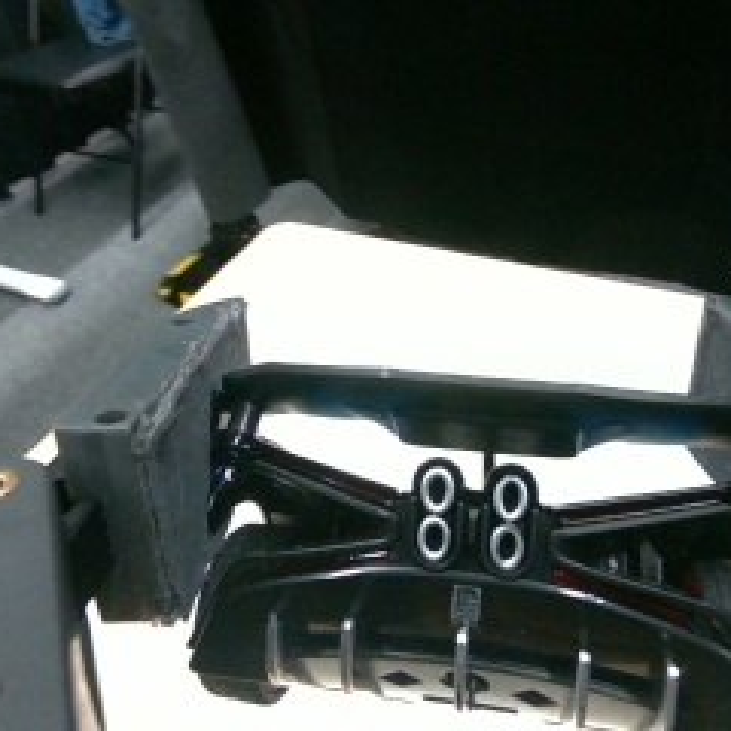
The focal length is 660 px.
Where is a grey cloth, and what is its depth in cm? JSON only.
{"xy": [245, 175], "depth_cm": 150.7}
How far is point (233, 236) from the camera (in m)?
1.596
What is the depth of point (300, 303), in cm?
55.3
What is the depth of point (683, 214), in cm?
104.1
